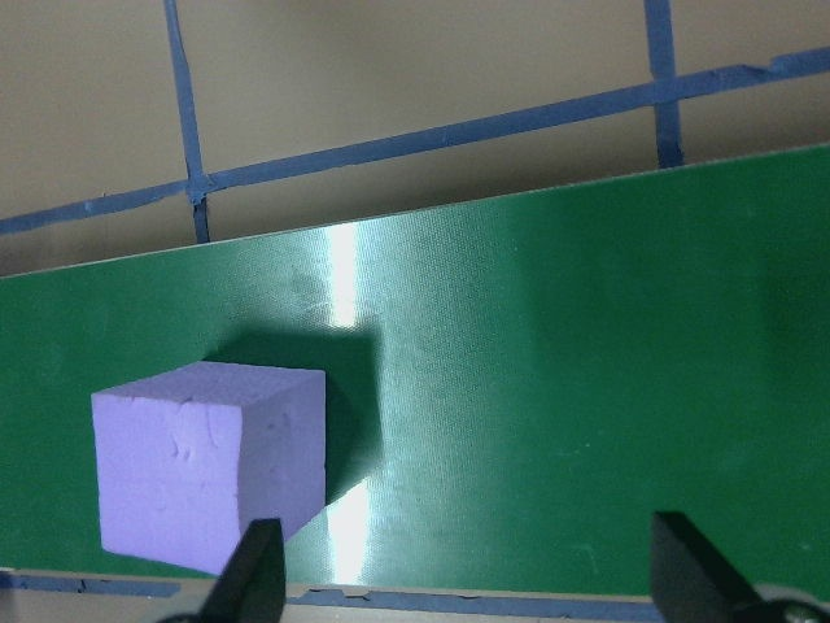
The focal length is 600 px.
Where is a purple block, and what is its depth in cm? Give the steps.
Pixel: (208, 473)
Opposite edges: (96, 467), (324, 467)
Span in pixels = 324 − 96 = 228 px
Physical span ≈ 8.4 cm
Depth = focal length × physical span ÷ span in pixels = 600 × 8.4 ÷ 228 = 22.1 cm
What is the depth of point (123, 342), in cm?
27.2
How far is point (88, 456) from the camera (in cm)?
28.5
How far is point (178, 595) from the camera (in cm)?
36.6
